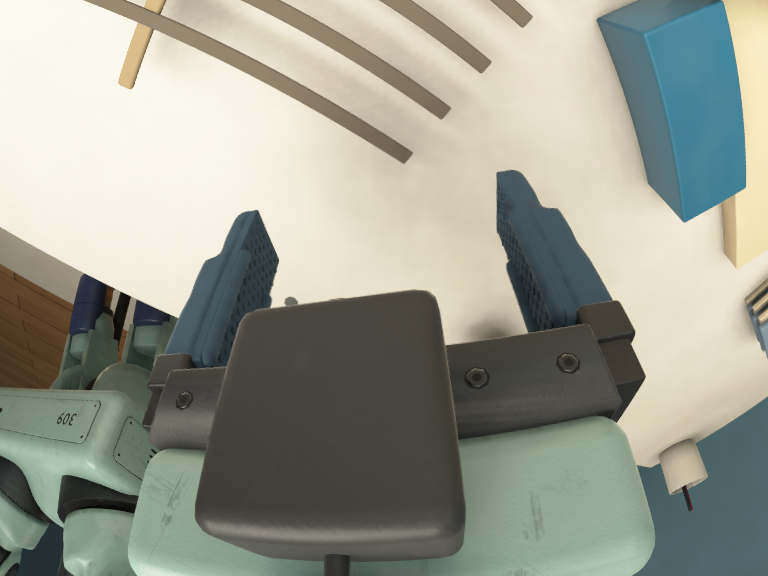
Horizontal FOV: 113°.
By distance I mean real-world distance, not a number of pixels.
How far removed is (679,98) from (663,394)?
493 millimetres

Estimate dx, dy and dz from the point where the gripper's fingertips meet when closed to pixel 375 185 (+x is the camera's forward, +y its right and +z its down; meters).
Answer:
(0.085, -0.004, -0.036)

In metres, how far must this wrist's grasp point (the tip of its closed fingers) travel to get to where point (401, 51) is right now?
0.101

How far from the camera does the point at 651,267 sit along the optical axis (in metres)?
0.291

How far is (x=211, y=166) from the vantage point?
22.6 centimetres

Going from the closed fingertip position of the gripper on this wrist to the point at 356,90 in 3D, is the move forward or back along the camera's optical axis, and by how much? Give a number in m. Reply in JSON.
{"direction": "forward", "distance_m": 0.042}

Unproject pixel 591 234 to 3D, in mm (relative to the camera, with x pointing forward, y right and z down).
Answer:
(267, 158, -41)

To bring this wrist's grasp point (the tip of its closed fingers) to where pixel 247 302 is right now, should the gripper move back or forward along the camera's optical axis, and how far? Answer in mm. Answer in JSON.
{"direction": "back", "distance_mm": 23}

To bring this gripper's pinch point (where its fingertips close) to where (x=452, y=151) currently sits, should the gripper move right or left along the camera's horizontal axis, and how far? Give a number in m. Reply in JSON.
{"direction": "right", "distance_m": 0.043}

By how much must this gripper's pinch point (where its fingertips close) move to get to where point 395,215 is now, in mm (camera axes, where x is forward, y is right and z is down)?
(101, 9, -20)

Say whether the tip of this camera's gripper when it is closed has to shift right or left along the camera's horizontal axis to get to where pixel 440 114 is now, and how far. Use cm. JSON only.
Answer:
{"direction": "right", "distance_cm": 2.9}

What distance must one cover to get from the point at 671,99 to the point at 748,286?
1.093ft

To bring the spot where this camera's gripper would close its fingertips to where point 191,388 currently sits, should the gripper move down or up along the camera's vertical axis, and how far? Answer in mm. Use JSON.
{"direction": "down", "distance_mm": 51}

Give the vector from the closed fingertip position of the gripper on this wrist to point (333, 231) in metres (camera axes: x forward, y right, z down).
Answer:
(0.109, -0.033, -0.010)

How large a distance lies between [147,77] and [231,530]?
243 millimetres

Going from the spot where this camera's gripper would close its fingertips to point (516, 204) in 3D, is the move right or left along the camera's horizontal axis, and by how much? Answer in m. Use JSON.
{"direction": "right", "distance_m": 0.046}

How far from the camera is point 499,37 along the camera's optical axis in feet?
0.572

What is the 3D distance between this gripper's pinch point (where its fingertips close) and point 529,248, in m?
0.067

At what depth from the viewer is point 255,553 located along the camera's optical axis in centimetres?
4.6

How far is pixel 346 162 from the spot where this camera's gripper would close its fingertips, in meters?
0.090
